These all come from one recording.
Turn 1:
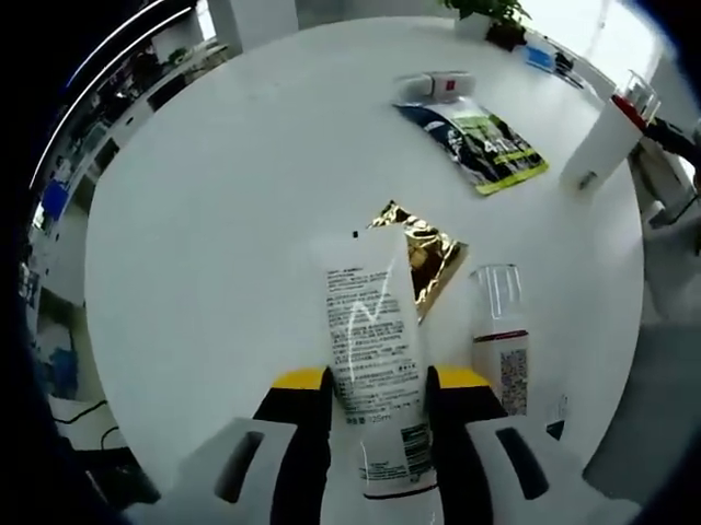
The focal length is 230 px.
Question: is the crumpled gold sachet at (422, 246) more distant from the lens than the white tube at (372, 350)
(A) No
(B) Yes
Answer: B

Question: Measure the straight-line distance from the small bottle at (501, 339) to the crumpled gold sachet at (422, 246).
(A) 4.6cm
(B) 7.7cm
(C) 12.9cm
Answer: B

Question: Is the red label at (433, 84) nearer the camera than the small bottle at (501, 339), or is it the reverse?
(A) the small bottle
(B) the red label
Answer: A

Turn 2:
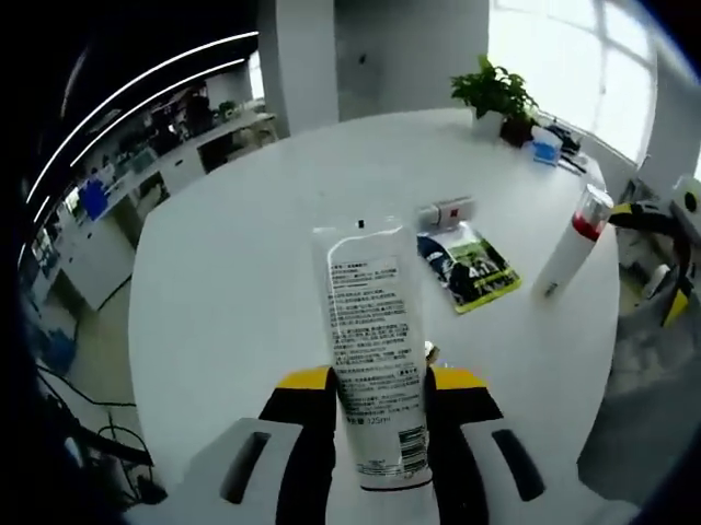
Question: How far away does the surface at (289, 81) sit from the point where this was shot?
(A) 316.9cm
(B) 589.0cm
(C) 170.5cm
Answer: C

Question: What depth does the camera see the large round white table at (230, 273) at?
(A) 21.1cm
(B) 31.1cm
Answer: B

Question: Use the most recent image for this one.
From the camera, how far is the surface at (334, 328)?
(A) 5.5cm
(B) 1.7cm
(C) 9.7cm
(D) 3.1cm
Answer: C

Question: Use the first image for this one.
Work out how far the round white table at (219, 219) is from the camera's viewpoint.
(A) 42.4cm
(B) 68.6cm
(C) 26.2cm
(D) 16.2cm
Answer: D

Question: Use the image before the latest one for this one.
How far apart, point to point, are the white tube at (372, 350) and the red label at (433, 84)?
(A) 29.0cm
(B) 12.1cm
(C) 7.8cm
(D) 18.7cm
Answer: A

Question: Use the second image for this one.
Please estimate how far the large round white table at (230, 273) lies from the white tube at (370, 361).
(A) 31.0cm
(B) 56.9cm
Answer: A

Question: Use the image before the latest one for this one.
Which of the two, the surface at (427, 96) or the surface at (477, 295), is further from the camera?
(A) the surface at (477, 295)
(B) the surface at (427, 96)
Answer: B

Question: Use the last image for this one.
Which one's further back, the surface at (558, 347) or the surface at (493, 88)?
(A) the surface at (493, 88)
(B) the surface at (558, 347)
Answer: A

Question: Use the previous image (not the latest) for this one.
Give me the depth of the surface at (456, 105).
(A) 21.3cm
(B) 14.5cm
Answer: A

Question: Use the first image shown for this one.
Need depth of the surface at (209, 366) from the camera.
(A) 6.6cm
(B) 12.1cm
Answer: B

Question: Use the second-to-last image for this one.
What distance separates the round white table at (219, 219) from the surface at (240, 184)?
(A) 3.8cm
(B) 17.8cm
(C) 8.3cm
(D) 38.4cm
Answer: A

